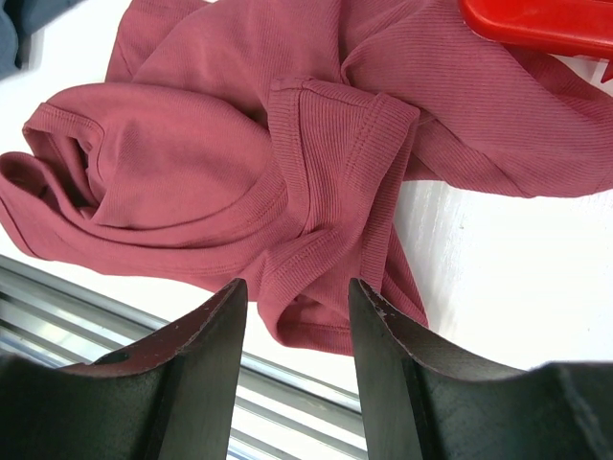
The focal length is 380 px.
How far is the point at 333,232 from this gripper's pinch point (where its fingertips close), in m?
0.068

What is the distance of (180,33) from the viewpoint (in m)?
0.230

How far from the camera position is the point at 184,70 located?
0.235m

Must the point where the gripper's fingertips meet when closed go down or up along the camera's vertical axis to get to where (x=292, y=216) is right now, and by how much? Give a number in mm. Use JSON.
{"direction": "up", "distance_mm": 30}

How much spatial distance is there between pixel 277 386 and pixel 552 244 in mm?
208

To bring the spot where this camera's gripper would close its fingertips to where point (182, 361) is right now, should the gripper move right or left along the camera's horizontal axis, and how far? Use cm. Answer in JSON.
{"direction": "left", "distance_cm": 1.9}

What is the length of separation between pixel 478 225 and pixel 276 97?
13.5 cm

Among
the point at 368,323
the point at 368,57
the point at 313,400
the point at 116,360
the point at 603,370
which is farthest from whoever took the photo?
the point at 313,400

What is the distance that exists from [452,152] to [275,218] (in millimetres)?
110

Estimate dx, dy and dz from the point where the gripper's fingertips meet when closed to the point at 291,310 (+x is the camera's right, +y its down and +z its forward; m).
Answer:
(-0.006, 0.033, 0.107)

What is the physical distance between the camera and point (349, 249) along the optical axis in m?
0.199

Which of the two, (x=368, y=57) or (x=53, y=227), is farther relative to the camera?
(x=53, y=227)

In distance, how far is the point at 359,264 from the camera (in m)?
0.217

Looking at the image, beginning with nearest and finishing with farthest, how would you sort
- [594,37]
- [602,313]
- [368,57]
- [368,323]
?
[368,323], [594,37], [368,57], [602,313]

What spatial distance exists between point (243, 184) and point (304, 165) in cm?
6.3

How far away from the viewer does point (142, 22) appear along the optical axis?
0.254m

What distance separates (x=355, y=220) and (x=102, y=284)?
0.249 m

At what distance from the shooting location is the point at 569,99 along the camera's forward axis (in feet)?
0.555

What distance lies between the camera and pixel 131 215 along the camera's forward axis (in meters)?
0.265

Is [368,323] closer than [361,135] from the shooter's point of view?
Yes

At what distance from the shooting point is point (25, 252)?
311 mm

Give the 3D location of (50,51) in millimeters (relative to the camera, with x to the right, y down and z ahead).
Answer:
(-211, -150, 305)

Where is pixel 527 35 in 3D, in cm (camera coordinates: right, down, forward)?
(7.9, -7.1, 13.3)

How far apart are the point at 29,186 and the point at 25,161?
0.020m

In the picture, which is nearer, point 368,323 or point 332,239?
point 368,323

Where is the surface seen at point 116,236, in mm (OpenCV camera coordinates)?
(-143, 2, 280)

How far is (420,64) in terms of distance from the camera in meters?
0.167
